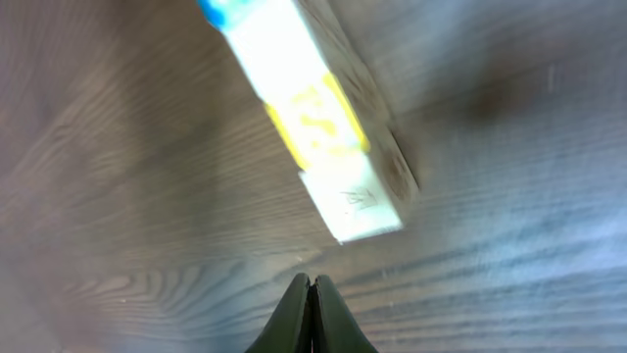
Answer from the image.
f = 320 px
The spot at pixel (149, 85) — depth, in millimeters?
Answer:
201 mm.
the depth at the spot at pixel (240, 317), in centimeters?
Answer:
24.2 cm.
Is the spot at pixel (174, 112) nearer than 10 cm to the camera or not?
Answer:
No.
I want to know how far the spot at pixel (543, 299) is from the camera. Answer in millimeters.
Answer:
127 mm.
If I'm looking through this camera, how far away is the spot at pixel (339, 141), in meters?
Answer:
0.113 m.
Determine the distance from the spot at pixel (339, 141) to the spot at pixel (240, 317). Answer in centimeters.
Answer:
18.7 cm.
